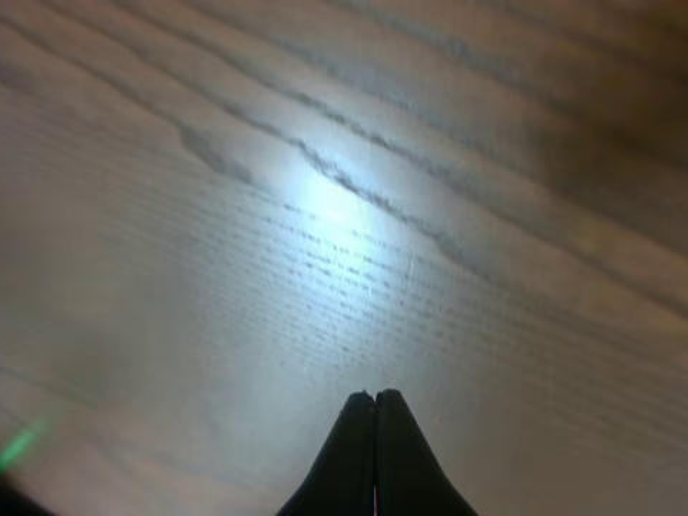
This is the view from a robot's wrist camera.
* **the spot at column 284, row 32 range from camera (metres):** 0.13
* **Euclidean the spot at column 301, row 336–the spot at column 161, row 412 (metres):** 0.12
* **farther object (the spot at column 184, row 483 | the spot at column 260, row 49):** spot at column 184, row 483
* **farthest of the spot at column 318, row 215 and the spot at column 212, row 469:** spot at column 212, row 469
